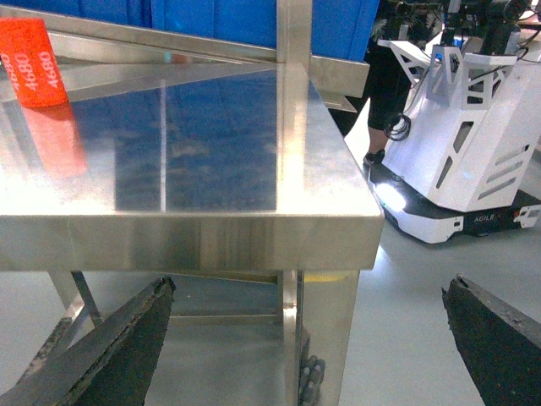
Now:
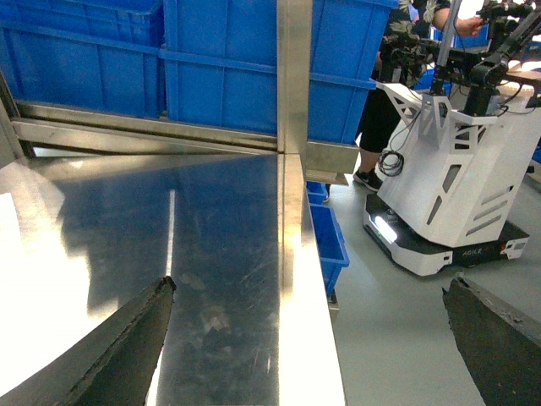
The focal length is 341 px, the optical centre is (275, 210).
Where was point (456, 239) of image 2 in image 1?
[467, 203]
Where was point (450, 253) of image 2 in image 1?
[461, 218]
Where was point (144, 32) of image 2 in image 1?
out of view
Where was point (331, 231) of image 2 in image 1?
hidden
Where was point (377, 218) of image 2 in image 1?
[382, 186]
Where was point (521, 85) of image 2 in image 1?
[537, 31]
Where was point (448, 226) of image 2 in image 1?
[459, 189]
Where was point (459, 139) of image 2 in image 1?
[472, 90]
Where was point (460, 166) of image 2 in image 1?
[472, 123]
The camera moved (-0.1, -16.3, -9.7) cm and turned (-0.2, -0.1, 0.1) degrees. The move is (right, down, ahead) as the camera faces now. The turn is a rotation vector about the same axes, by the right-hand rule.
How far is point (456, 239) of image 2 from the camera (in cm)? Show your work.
Same point in image 1: (467, 203)
Lens distortion: small
With the camera's turn undone = (467, 203) rotated by (0.2, 0.1, -0.1) degrees = (468, 201)
Shift in y = 201 - 239 = -38 px
Pixels from centre = 201 - 210 = -9 px
Depth = (focal length × move down - pixels from centre × move ahead) / shift = (341 × (-16.3) - (-9) × (-9.7)) / (-38) = (-5558.3 - 87.3) / (-38) = -5645.6 / (-38) = 148.6 cm
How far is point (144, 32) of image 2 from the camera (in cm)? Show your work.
Same point in image 1: out of view, so can't triangulate
Estimated depth ≈ 75.7 cm
